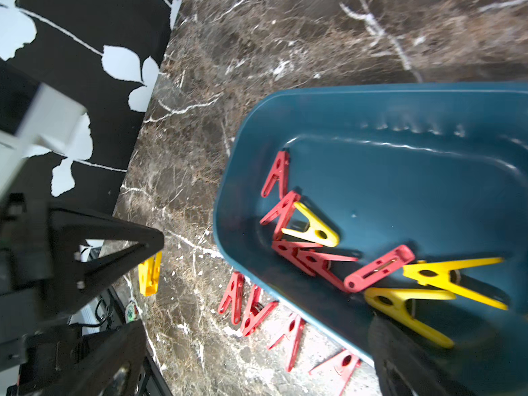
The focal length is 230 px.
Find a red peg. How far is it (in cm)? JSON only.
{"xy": [281, 162], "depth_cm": 26.2}
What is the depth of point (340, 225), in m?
0.221
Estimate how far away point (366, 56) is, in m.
0.241
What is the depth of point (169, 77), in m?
0.525
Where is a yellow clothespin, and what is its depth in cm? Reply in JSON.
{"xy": [429, 274], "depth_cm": 16.8}
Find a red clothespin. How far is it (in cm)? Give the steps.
Position in the image: (364, 278)
Endpoints: (346, 288), (411, 250)
Size in the image = sqrt((411 - 346)**2 + (288 - 250)**2) = 75 px
True size ~ 5.7 cm
Depth = focal length * true size / size in the image = 230 * 5.7 / 75 = 17.5 cm
